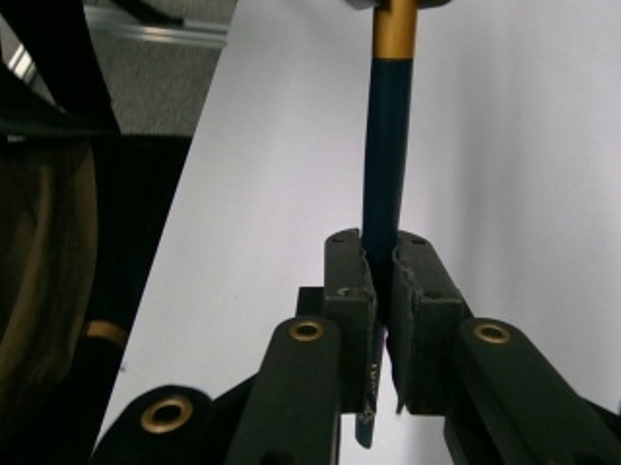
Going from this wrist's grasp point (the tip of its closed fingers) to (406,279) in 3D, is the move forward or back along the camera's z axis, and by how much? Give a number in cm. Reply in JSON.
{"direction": "back", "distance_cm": 2.6}

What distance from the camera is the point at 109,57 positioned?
43.35 inches

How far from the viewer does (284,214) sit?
21.7 cm

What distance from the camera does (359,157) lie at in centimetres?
22.9

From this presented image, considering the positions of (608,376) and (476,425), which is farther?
(608,376)

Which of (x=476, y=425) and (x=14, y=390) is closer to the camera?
(x=476, y=425)

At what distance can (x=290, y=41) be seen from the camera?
0.268 m

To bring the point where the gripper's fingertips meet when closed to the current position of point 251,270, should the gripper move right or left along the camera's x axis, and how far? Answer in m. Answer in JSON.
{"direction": "left", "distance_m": 0.043}

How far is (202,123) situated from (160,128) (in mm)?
835

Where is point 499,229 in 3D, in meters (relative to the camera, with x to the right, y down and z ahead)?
(0.096, -0.001, 0.208)

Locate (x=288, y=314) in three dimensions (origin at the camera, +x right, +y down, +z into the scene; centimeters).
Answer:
(-1.0, 3.8, 19.5)

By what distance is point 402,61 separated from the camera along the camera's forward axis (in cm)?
7.3

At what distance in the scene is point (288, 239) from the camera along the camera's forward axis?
0.211m

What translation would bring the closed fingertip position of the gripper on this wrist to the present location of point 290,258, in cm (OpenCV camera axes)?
(-2.4, 0.4, 9.5)

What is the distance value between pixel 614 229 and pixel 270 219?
0.175 m

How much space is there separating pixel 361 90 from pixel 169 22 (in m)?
1.081

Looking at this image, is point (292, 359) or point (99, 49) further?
point (99, 49)

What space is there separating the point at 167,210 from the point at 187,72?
837 millimetres

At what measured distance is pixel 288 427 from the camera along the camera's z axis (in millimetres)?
54

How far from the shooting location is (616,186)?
0.706 feet

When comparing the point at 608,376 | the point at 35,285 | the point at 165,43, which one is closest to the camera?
the point at 608,376

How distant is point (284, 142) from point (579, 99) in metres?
0.176

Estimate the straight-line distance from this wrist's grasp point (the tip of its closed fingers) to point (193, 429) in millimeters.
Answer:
66

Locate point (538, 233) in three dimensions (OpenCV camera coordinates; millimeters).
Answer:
(115, 1, 206)

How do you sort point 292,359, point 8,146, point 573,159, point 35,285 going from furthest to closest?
1. point 8,146
2. point 35,285
3. point 573,159
4. point 292,359

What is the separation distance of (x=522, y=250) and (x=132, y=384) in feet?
0.628

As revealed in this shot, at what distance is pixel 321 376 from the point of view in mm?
62
